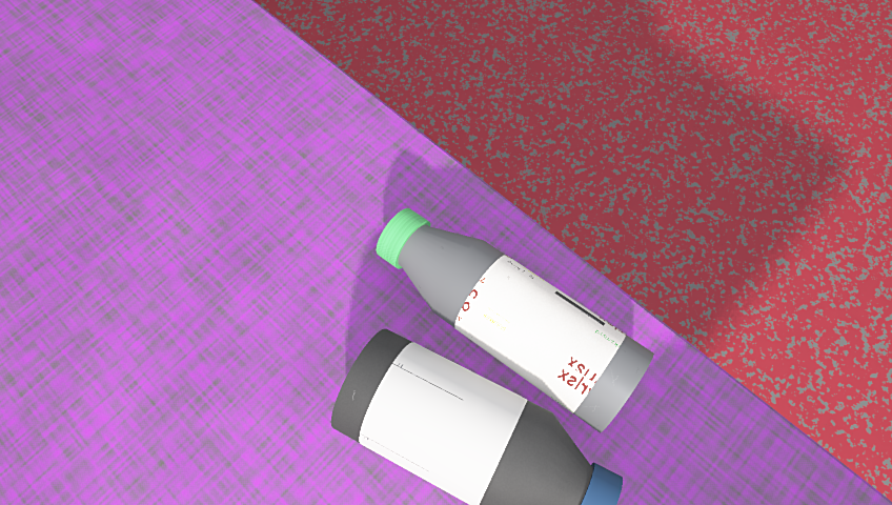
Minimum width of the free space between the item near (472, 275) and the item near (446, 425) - 7mm
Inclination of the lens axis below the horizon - 67°
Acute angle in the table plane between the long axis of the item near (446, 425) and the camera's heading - 58°
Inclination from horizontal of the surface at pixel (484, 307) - 30°
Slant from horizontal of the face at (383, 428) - 40°
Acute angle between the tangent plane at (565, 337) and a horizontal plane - 4°
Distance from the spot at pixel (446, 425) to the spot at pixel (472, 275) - 72mm
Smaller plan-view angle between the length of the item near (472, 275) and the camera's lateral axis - 37°
